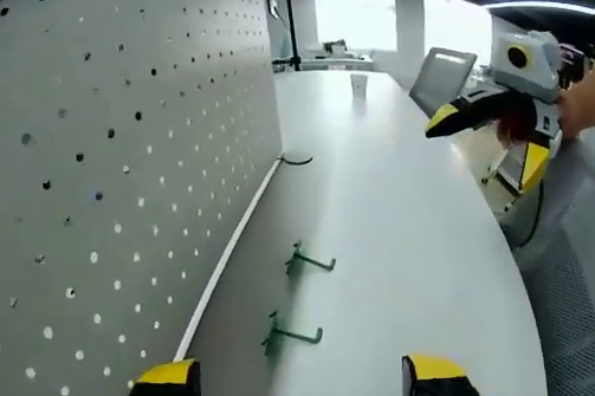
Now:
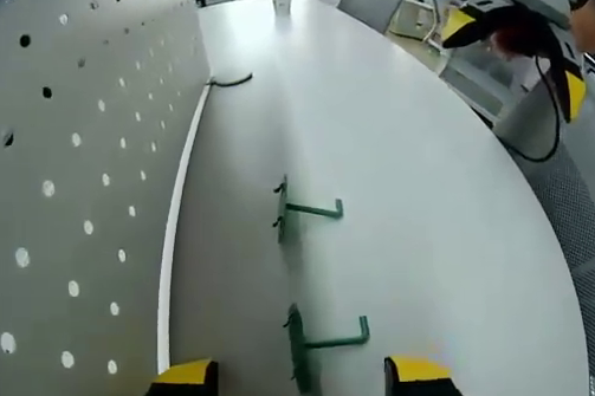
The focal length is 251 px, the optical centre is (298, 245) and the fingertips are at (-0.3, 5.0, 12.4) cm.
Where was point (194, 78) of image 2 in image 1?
[266, 148]
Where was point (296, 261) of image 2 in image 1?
[292, 288]
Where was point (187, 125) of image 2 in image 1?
[252, 192]
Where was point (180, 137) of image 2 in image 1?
[243, 201]
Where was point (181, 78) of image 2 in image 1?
[254, 143]
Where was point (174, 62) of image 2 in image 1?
[249, 123]
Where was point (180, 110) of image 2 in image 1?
[250, 178]
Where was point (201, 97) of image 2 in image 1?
[270, 170]
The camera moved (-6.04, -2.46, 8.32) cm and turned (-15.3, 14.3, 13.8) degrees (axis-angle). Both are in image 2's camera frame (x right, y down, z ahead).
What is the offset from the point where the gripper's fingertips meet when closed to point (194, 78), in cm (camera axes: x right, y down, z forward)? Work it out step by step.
Same point in image 1: (266, 148)
Lens distortion: too large to triangulate
Depth ≈ 20.6 cm
Right of the camera ≈ -11.1 cm
Down from the camera ≈ -17.8 cm
From the fingertips = (right, down, depth) - fingertips = (-11.1, -17.8, 20.6) - (-0.3, 5.0, 12.4) = (-10.8, -22.8, 8.2) cm
Is that point where the fingertips would close? no
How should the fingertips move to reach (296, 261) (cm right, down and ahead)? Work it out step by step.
Same point in image 1: (292, 288)
Lens distortion: small
With the camera's turn undone = (292, 288) rotated by (15.3, -14.3, -13.8) degrees = (231, 229)
Disparity in x = 231 - 296 = -65 px
Pixels from centre = 231 - 298 = -67 px
Depth = (focal length · move right - pixels from centre · move ahead) / disparity = (251 · (-6.04) - (-67) · 8.32) / (-65) = (-1516.04 - (-557.44)) / (-65) = -958.6 / (-65) = 14.7 cm
Right of the camera = (x - centre x) · depth / focal length = (296 - 298) · 14.7 / 251 = -0.1 cm
Down from the camera = (y - centre y) · depth / focal length = (261 - 245) · 14.7 / 251 = 0.9 cm
From the fingertips = (right, down, depth) - fingertips = (-0.1, 0.9, 14.7) - (-0.3, 5.0, 12.4) = (0.2, -4.1, 2.3) cm
Is that point where the fingertips would close? no
